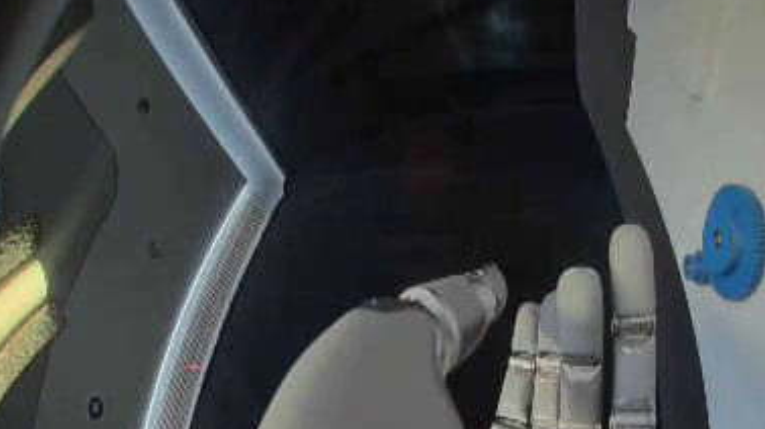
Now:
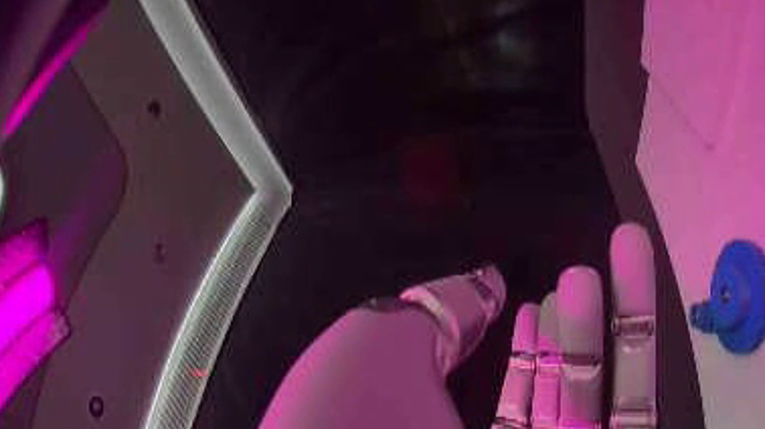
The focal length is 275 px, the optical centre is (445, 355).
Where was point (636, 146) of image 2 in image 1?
[626, 112]
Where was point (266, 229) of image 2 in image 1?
[259, 219]
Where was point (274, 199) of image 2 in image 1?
[267, 189]
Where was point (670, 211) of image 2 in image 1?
[666, 175]
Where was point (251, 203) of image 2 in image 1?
[244, 194]
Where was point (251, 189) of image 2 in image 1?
[243, 180]
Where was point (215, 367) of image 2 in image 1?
[212, 360]
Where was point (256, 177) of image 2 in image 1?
[247, 168]
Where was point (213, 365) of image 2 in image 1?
[210, 358]
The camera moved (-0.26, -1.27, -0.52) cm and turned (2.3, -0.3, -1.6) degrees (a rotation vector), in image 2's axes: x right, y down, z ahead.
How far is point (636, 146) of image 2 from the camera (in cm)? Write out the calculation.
Match in image 1: (626, 112)
Lens distortion: too large to triangulate
Depth ≈ 26.8 cm
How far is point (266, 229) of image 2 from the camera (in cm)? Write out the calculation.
Match in image 1: (259, 219)
Lens distortion: too large to triangulate
Depth ≈ 120.5 cm
